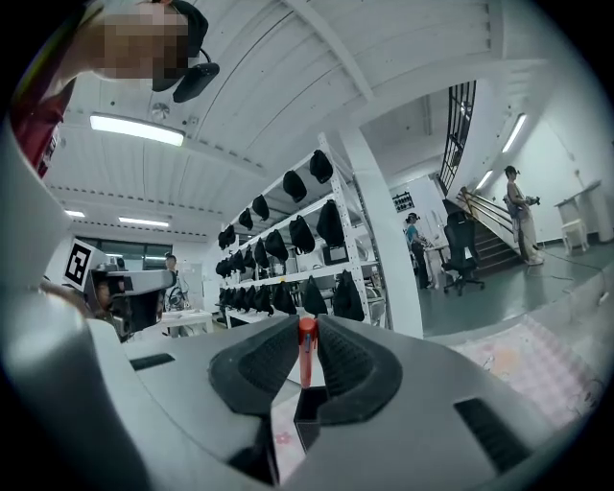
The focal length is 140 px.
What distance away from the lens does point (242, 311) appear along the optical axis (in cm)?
173.7

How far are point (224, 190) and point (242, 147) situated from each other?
4.051ft

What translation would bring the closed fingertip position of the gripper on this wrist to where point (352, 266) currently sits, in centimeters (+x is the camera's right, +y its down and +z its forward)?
(23.8, 6.0, 63.5)

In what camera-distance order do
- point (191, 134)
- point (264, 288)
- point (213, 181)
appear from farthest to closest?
1. point (213, 181)
2. point (191, 134)
3. point (264, 288)

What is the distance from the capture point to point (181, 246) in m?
4.054

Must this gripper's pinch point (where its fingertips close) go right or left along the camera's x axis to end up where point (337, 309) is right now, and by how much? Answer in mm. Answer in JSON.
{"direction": "right", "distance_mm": 156}

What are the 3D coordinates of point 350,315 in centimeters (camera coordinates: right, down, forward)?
(20.4, 34.7, 64.9)

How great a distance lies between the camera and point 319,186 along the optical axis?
144.7 cm

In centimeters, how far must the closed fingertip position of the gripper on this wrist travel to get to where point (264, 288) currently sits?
119.3

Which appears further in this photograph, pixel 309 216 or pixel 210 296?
pixel 210 296

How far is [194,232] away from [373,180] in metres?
5.596

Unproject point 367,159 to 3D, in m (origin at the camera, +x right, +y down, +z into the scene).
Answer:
(0.549, -0.790, 1.179)

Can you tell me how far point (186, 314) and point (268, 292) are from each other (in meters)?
0.983

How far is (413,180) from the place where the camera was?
16.334ft

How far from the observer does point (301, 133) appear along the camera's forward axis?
1783mm

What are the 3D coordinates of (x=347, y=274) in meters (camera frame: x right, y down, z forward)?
(0.206, 0.159, 0.740)

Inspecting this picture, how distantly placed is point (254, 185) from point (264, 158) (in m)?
0.776

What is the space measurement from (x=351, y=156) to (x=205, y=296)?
553.8 centimetres

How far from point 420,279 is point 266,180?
364.6cm

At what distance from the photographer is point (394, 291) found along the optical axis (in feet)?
3.206

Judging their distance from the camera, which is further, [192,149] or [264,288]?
[192,149]

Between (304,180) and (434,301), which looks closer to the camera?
(304,180)

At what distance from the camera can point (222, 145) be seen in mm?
1684

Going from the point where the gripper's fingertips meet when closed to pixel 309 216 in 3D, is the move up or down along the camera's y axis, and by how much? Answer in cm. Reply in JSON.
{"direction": "up", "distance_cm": 25.9}

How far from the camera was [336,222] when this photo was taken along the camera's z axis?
786mm

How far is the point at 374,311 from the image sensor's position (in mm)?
841

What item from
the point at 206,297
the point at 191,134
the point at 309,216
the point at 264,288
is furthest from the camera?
the point at 206,297
